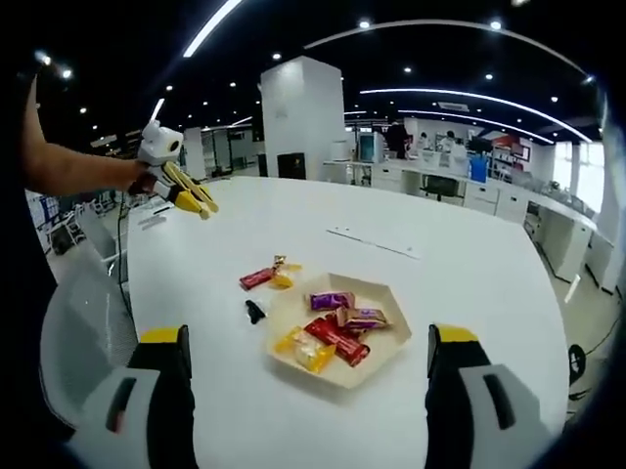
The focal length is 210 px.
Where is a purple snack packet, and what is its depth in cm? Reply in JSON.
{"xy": [323, 302], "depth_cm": 32.0}
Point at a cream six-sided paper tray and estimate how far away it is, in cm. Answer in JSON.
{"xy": [290, 312], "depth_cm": 32.4}
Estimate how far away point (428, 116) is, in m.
4.928
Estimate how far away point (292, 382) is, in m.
0.215
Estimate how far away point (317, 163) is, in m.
3.036
